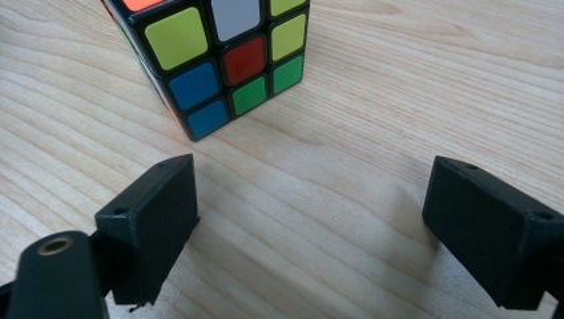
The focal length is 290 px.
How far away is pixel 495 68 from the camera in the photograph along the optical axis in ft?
0.44

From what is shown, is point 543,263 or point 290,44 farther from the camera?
point 290,44

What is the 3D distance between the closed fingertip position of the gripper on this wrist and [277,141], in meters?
0.02

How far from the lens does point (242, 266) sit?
0.09m

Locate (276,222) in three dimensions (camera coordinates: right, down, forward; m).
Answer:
(-0.002, 0.022, 0.101)

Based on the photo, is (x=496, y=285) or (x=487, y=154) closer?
(x=496, y=285)

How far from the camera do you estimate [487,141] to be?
115 mm

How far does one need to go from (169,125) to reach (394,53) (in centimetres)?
10.8

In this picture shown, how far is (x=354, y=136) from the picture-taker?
0.12m

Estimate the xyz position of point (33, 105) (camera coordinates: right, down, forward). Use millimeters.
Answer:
(-108, -23, 125)

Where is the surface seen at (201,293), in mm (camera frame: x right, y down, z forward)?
(-25, 42, 90)

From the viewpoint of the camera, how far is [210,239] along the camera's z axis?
9.8 cm

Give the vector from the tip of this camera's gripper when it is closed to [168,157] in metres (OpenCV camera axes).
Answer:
(-0.053, -0.007, 0.001)

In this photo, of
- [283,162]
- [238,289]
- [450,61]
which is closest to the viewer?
[238,289]

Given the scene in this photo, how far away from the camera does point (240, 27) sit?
87 millimetres

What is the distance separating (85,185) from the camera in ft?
0.35

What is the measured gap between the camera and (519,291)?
6.0cm

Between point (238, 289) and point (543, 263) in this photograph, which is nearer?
point (543, 263)

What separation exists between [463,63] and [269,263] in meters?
0.13

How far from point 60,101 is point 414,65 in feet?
0.53

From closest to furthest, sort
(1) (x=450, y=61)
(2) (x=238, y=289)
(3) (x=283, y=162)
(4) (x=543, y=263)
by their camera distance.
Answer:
1. (4) (x=543, y=263)
2. (2) (x=238, y=289)
3. (3) (x=283, y=162)
4. (1) (x=450, y=61)

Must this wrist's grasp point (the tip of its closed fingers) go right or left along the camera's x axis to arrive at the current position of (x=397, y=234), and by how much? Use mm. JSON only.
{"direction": "right", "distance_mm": 31}

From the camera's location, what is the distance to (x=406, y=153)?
0.371 ft

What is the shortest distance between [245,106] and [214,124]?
0.01 metres

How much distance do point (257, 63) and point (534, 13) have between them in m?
0.15

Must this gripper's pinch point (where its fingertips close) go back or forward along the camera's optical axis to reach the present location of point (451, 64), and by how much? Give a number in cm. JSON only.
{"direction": "forward", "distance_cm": 2.2}

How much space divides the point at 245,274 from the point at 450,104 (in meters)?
0.11
